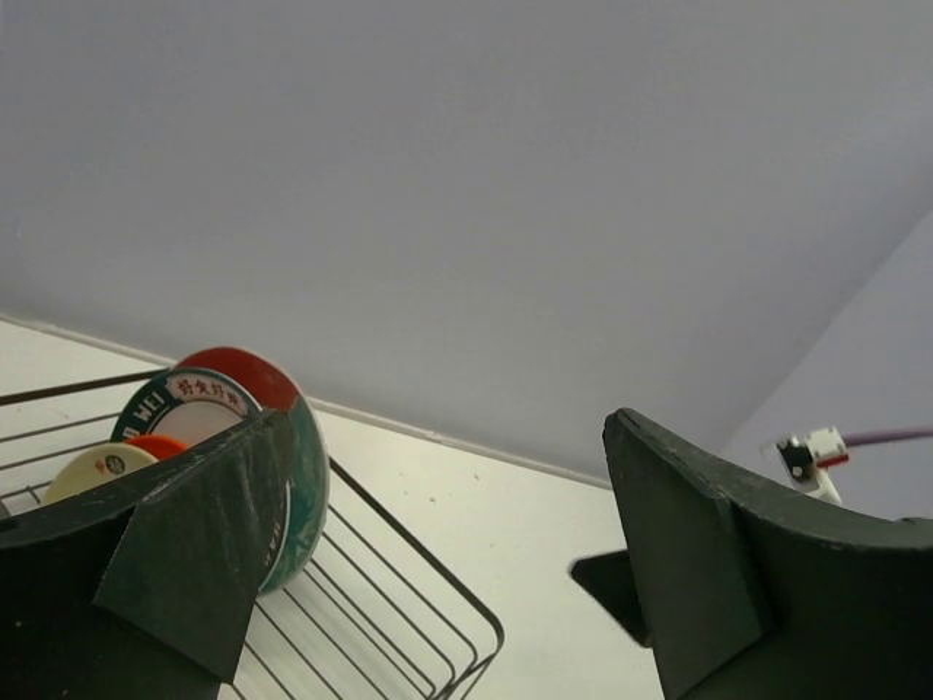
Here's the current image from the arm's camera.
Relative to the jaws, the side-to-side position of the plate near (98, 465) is 27.4 centimeters left.
